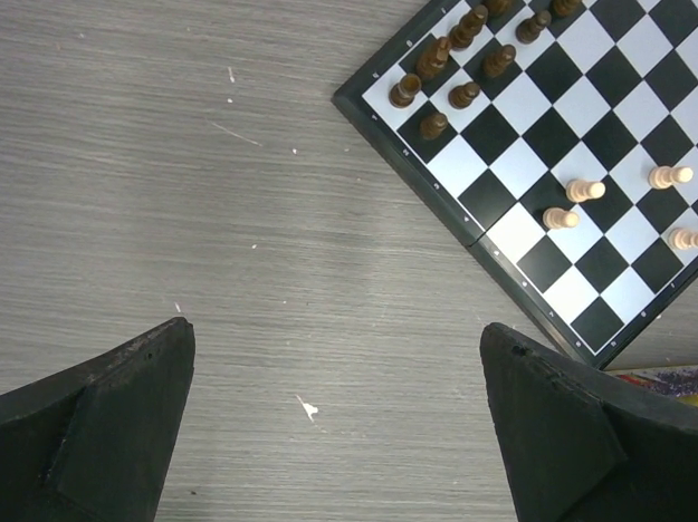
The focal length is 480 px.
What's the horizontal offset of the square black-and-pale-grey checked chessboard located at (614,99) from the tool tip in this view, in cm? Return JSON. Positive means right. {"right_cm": 19.6}
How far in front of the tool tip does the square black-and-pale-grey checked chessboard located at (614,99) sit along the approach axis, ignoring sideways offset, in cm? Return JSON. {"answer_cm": 23.0}
